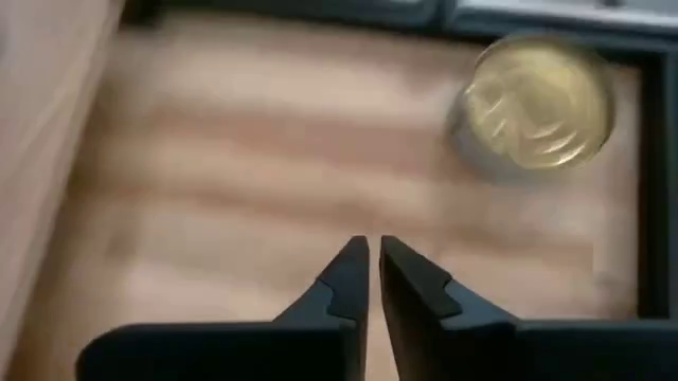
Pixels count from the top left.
depth of the gold-topped tin
It's 0.202 metres away.
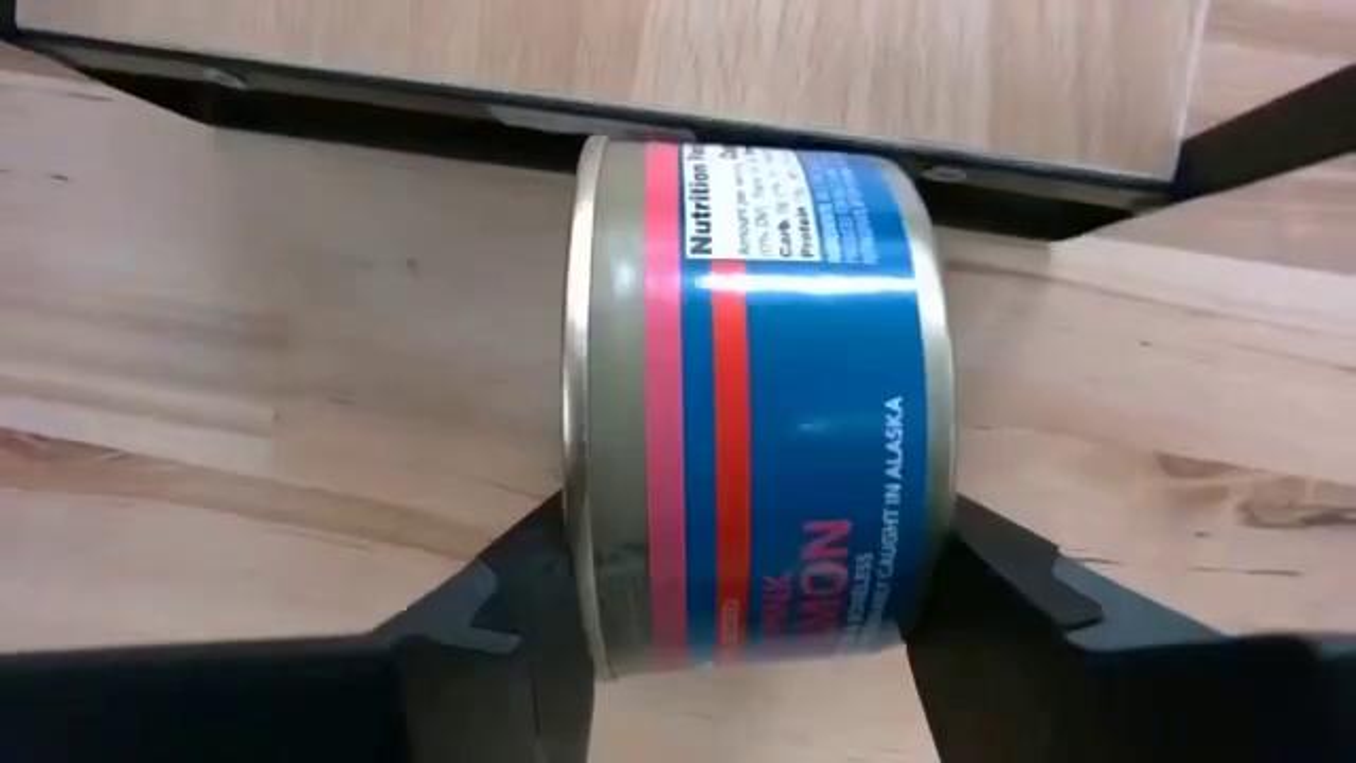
depth of the tin
It's 0.075 metres away.
